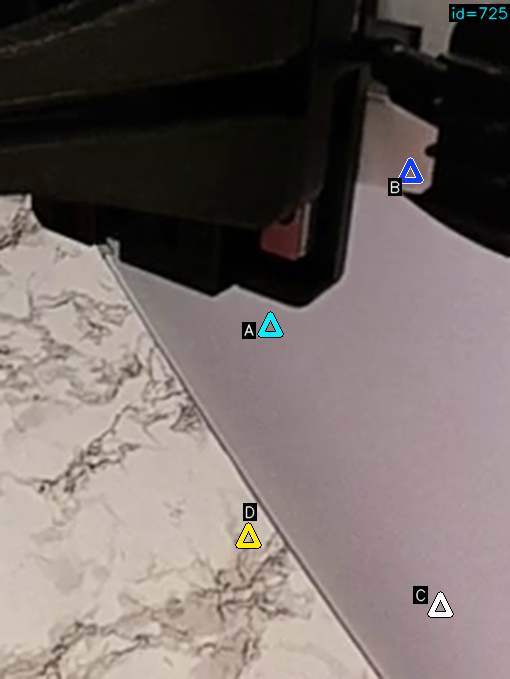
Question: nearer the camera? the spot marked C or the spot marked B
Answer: spot marked B

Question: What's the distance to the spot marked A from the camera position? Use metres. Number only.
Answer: 0.674

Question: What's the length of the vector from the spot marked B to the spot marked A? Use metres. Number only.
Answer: 0.519

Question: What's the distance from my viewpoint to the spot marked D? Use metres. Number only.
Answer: 0.583

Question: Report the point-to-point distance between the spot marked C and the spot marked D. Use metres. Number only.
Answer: 0.185

